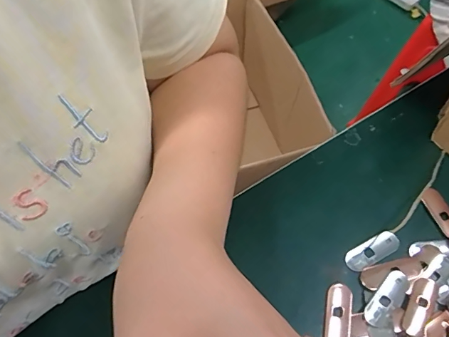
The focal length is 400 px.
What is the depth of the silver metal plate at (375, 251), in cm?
33.2
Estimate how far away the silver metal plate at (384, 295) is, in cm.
31.0
